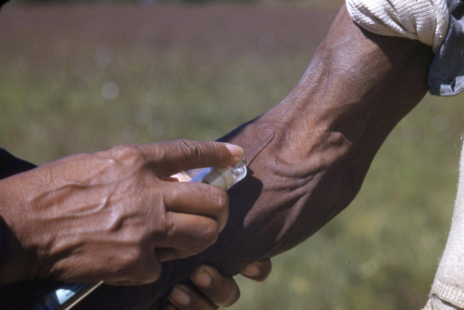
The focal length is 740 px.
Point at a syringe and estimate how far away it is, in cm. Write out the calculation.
Position in the image: (225, 172)
Endpoints: (191, 181), (273, 134)
Apparent span = √((273 - 191)² + (181 - 134)²) = 95 px
True span ≈ 6.8 cm
Depth = focal length · true span / apparent span = 740 · 6.8 / 95 = 53.0 cm
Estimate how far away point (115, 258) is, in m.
0.46
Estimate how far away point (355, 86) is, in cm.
57.0
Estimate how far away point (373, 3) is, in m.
0.52
